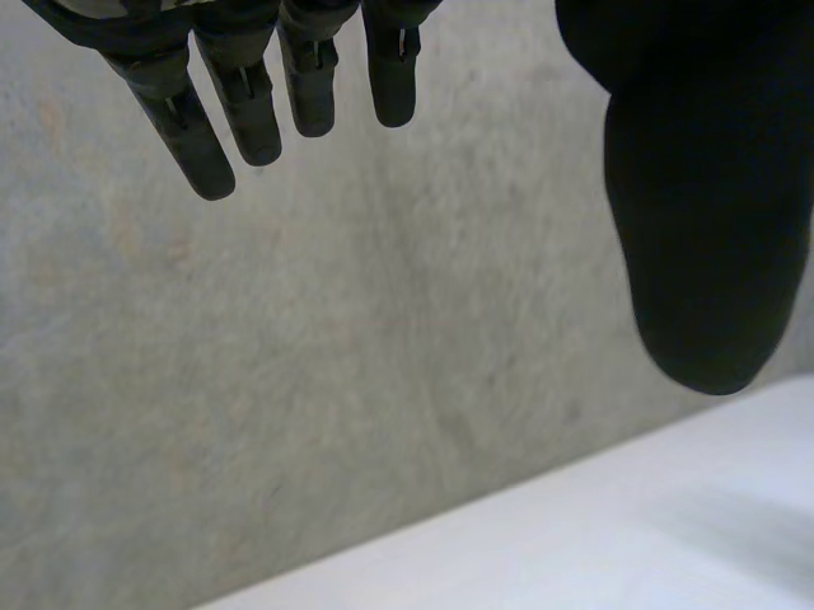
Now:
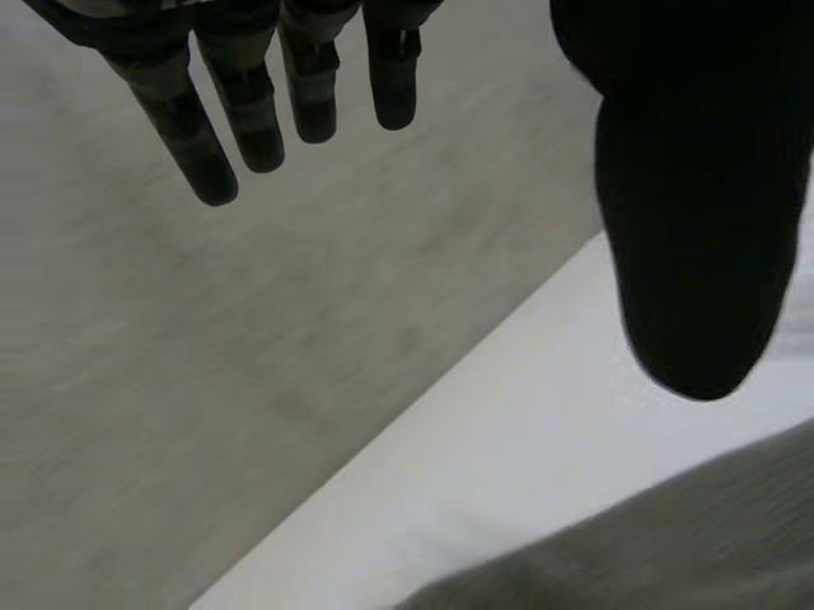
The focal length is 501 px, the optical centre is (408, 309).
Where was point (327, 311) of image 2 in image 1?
[519, 345]
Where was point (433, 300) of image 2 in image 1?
[613, 369]
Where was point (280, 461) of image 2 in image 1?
[438, 460]
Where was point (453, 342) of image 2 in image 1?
[618, 414]
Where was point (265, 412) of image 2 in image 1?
[440, 412]
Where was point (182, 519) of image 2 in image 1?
[349, 474]
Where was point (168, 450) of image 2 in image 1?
[358, 413]
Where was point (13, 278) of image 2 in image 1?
[300, 235]
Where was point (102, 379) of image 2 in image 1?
[332, 337]
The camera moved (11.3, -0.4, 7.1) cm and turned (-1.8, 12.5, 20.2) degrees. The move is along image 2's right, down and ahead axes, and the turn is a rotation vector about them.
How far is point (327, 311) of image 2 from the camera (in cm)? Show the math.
Same point in image 1: (519, 345)
Lens distortion: small
With the camera's turn undone = (519, 345) rotated by (1.8, -12.5, -20.2) degrees = (413, 308)
Shift in x = 413 − 327 = 86 px
Pixels from centre = 413 − 408 = 5 px
Depth = (focal length × move right − pixels from centre × move ahead) ÷ shift = (501 × 11.3 − 5 × 7.1) ÷ 86 = (5661.3 − 35.5) ÷ 86 = 5625.8 ÷ 86 = 65.4 cm
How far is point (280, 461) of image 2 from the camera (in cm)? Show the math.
Same point in image 1: (438, 460)
Lens distortion: small
With the camera's turn undone = (438, 460) rotated by (1.8, -12.5, -20.2) degrees = (378, 443)
Shift in x = 378 − 280 = 98 px
Pixels from centre = 378 − 408 = -30 px
Depth = (focal length × move right − pixels from centre × move ahead) ÷ shift = (501 × 11.3 − (-30) × 7.1) ÷ 98 = (5661.3 − (-213)) ÷ 98 = 5874.3 ÷ 98 = 59.9 cm
